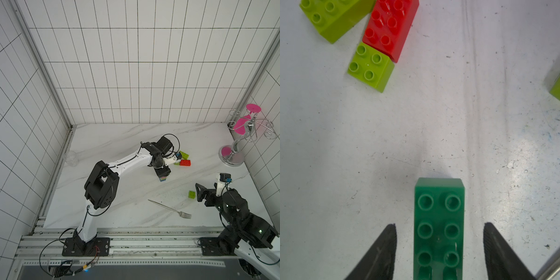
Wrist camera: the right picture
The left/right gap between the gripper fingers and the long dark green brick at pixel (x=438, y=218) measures 0.1cm right.
